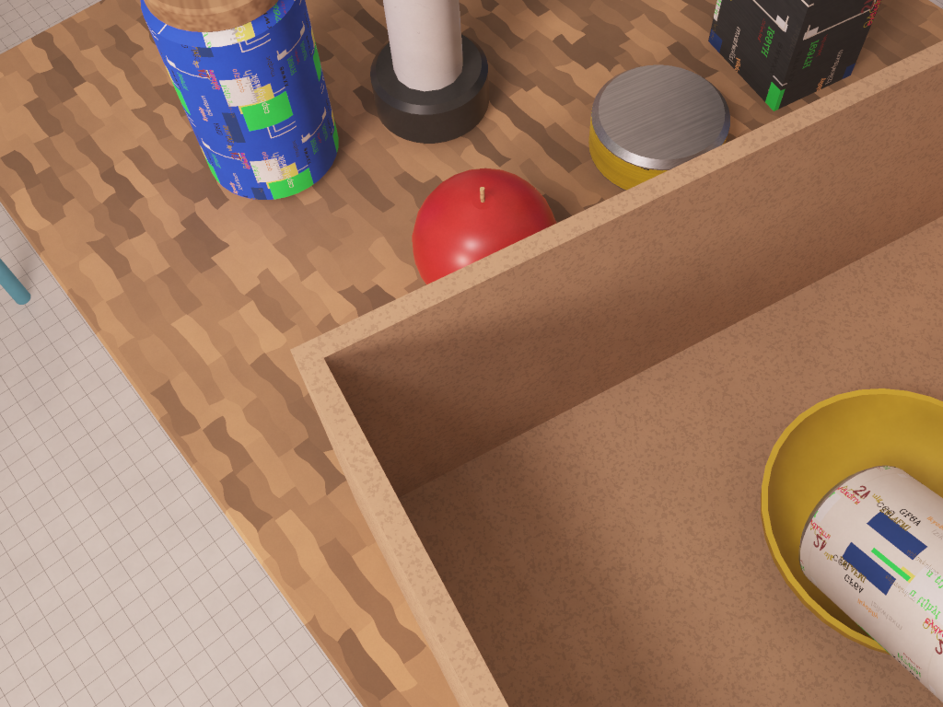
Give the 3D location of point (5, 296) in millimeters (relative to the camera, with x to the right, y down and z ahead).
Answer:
(-836, -102, 1730)

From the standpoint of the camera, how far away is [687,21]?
67.6 centimetres

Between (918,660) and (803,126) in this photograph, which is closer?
(918,660)

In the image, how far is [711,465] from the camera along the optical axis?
51.4 cm

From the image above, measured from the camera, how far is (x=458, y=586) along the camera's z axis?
489 mm

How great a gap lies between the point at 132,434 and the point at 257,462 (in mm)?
1149

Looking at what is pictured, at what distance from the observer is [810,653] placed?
1.528ft

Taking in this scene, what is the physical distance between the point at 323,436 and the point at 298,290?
0.326 ft

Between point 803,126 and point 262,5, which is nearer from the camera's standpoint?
point 803,126

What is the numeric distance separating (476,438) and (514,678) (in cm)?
11.9

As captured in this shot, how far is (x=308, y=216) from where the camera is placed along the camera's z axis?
60.9 cm

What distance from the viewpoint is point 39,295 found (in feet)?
5.668

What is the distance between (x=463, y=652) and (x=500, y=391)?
177mm

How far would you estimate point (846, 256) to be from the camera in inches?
21.96

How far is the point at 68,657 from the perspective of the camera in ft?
4.651

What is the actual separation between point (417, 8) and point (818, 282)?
281 millimetres

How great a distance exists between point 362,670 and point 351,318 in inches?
7.96

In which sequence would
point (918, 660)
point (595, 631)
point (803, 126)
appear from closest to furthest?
point (918, 660)
point (803, 126)
point (595, 631)

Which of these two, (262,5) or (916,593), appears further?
(262,5)

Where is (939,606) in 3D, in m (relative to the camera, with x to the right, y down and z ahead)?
(0.181, 0.097, 0.372)

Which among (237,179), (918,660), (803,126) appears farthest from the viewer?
(237,179)

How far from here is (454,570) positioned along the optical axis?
1.618 feet

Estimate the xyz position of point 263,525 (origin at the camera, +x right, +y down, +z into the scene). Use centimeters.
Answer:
(-11.0, 9.1, 51.2)
